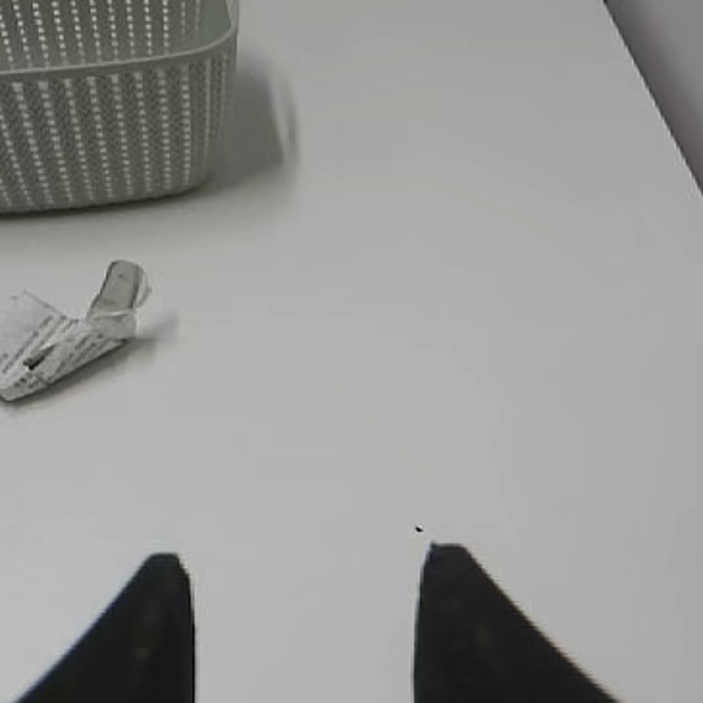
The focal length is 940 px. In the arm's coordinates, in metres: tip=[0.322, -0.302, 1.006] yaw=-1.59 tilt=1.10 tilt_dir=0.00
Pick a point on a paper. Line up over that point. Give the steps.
Paper: pixel (56, 338)
Spot straight below the gripper: below the image
Gap right in the image: about -0.117 m
Gap up in the image: about 0.248 m
Image right, in the arm's axes = (cos(yaw), sin(yaw)) = (cos(-1.59), sin(-1.59)) = (-0.019, -1.000)
Image up, in the arm's axes = (-sin(yaw), cos(yaw)) = (1.000, -0.019)
Move = gap right * image right + gap up * image up = -0.117 * (-0.019, -1.000) + 0.248 * (1.000, -0.019) = (0.250, 0.112) m
Target = tip + move = (0.322, -0.302) + (0.250, 0.112) = (0.572, -0.190) m
Length of the move = sqrt(0.250^2 + 0.112^2) = 0.274 m
Lined up already (within 0.02 m)? 0.274 >= 0.02, so no
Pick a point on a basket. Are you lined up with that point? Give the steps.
Basket: pixel (26, 99)
Spot straight below the gripper: below the image
Gap right in the image: about -0.132 m
Gap up in the image: about 0.346 m
Image right, in the arm's axes = (cos(yaw), sin(yaw)) = (cos(-1.59), sin(-1.59)) = (-0.019, -1.000)
Image up, in the arm's axes = (-sin(yaw), cos(yaw)) = (1.000, -0.019)
Move = gap right * image right + gap up * image up = -0.132 * (-0.019, -1.000) + 0.346 * (1.000, -0.019) = (0.349, 0.125) m
Target = tip + move = (0.322, -0.302) + (0.349, 0.125) = (0.671, -0.177) m
Length of the move = sqrt(0.349^2 + 0.125^2) = 0.371 m
Lined up (within 0.02 m)? 0.371 >= 0.02, so no
